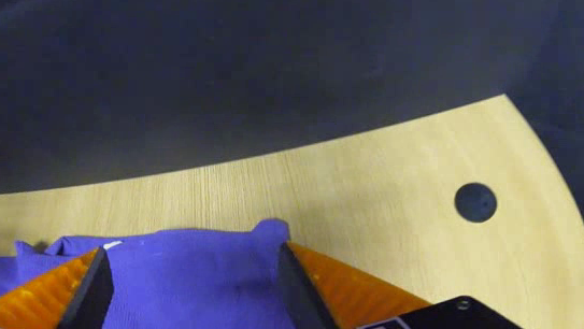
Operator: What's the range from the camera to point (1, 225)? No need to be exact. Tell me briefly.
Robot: About 0.38 m from the camera.
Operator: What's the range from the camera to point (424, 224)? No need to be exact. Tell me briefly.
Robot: About 0.36 m from the camera.
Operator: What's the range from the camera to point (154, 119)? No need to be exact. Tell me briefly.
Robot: About 0.31 m from the camera.
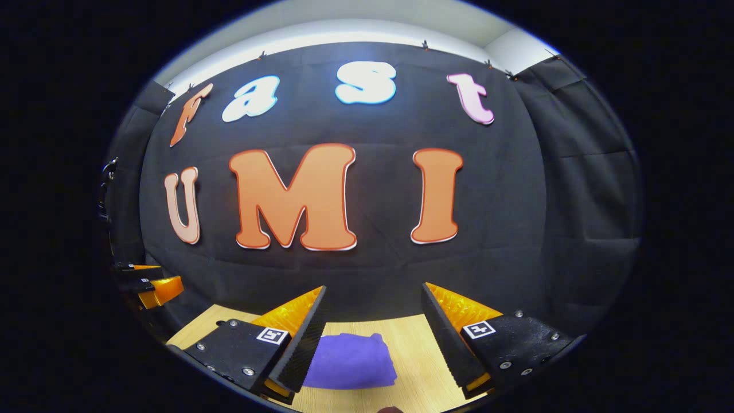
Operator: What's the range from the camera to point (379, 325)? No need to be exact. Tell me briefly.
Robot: About 0.57 m from the camera.
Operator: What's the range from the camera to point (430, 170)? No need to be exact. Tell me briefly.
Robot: About 0.48 m from the camera.
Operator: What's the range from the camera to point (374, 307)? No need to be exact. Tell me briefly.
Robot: About 0.56 m from the camera.
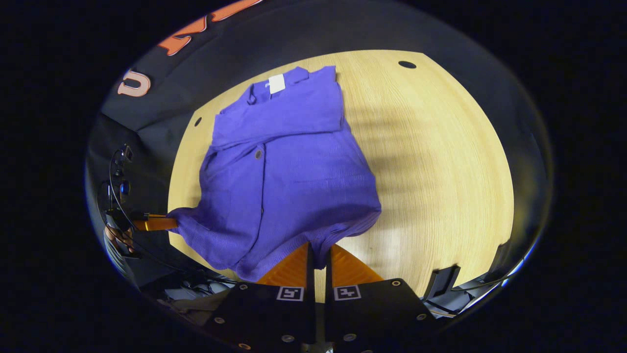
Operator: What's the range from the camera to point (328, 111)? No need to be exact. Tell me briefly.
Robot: About 0.28 m from the camera.
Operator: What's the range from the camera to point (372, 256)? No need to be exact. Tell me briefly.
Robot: About 0.20 m from the camera.
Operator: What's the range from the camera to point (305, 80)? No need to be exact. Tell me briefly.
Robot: About 0.34 m from the camera.
